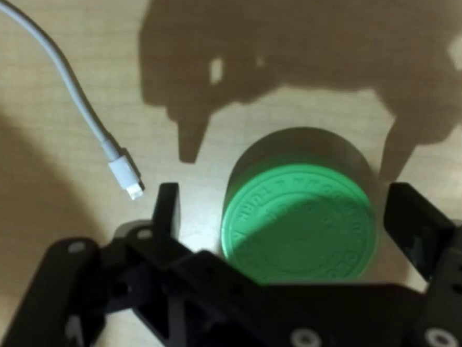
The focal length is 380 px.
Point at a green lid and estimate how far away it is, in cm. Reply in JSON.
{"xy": [297, 238], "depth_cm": 14.9}
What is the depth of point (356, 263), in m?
0.150
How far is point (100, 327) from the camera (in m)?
0.110
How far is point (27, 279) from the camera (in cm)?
21.4
